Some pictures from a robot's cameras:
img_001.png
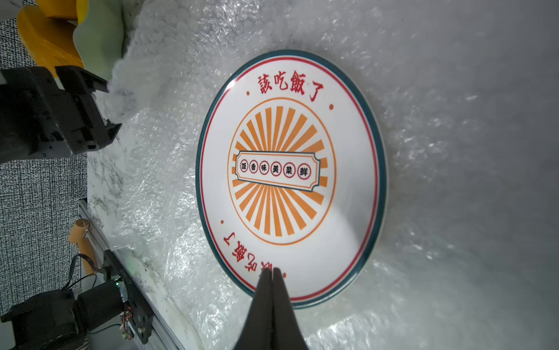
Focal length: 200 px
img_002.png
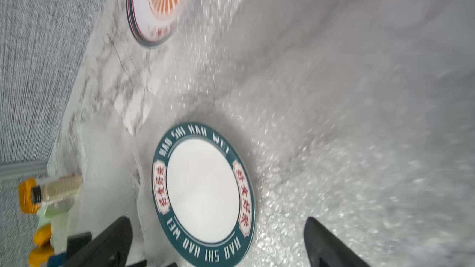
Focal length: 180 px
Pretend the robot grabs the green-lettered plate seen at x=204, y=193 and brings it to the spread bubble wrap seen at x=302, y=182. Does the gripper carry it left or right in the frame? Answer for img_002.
Right
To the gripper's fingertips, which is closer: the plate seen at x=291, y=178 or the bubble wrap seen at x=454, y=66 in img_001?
The plate
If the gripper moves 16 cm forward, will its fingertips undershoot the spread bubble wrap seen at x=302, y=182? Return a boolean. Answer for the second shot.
False
